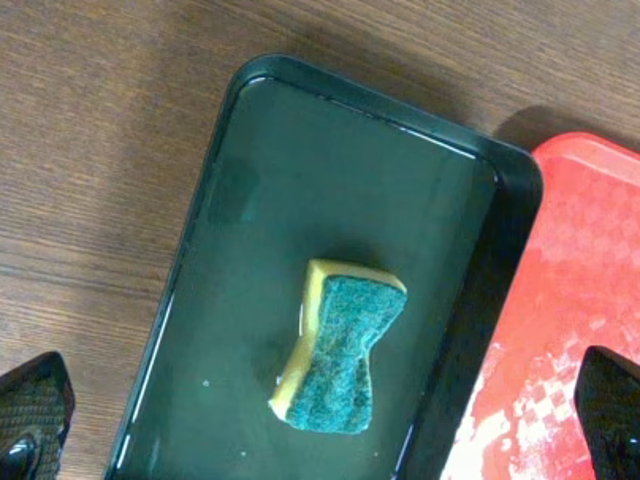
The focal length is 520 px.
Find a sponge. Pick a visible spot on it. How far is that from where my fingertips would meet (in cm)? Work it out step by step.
Where the fingertips would meet: pixel (322, 377), depth ≈ 9.5 cm
Sponge: pixel (335, 354), depth ≈ 28.7 cm
Ahead = object depth - fingertip depth = 28.7 - 9.5 = 19.2 cm
Right of the fingertips ≈ 0.5 cm
Down from the fingertips ≈ 5.5 cm
Straight-line distance = sqrt(ahead^2 + right^2 + down^2) = sqrt(19.2^2 + 0.5^2 + 5.5^2) = 20.0 cm
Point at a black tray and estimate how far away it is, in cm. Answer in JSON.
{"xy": [247, 181], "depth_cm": 28.8}
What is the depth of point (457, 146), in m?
0.317
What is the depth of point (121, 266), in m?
0.278
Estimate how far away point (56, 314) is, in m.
0.272
